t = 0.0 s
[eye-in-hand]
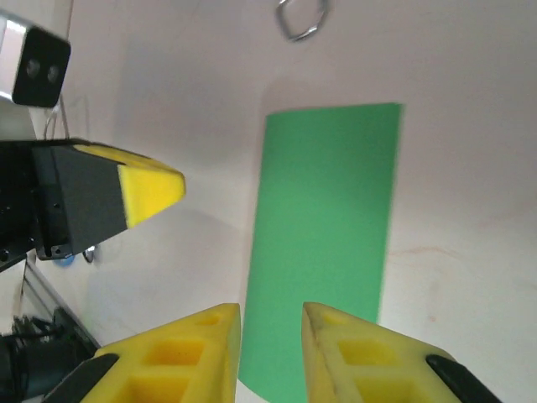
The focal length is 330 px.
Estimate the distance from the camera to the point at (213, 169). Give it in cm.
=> ~28.9 centimetres
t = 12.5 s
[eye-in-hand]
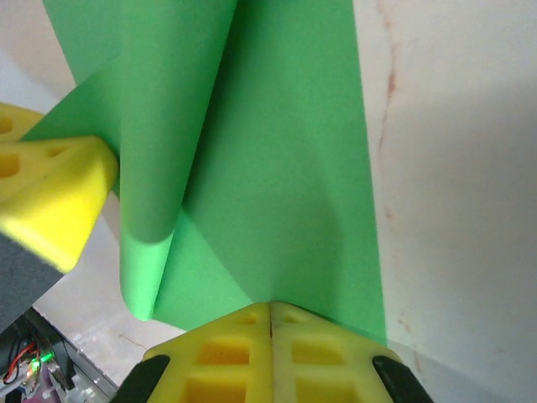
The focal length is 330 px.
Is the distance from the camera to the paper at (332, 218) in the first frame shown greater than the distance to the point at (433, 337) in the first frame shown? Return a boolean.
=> True
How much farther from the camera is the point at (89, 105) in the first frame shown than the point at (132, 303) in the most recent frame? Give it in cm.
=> 36.4 centimetres
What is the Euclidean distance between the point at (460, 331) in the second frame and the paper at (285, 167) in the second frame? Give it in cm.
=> ~4.7 centimetres
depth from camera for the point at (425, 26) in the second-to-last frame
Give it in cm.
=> ~17.7 centimetres
